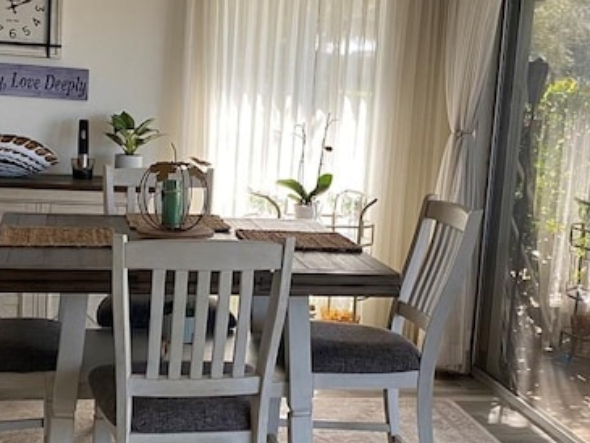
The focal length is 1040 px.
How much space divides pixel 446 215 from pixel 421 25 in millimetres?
2017

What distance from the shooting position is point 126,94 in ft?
16.8

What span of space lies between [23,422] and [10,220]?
2.29 ft

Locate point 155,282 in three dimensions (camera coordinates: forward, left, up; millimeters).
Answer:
(2412, 323, -141)

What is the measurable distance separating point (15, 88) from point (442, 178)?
2107 mm

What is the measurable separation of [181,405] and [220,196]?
8.57 ft

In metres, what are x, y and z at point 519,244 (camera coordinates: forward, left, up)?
(4.85, -1.04, -0.11)

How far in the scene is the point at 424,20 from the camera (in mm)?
5260

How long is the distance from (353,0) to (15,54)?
166 centimetres

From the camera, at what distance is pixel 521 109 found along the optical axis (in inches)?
192

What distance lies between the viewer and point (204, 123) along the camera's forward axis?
509 centimetres

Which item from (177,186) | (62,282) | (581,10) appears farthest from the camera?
(581,10)

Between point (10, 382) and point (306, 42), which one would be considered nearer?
point (10, 382)

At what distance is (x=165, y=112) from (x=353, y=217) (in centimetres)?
108

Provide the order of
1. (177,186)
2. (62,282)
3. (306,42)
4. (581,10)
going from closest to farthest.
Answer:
(62,282)
(177,186)
(581,10)
(306,42)

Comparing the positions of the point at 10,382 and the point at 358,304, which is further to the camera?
the point at 358,304

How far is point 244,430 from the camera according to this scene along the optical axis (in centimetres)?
270

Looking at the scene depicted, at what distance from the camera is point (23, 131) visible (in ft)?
16.5

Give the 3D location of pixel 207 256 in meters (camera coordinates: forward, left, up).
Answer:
(2.42, 0.20, -0.08)

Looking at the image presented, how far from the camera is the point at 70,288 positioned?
273 centimetres

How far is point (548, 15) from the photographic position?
183 inches

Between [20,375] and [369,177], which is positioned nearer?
[20,375]

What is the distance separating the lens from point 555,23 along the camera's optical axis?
15.0 ft
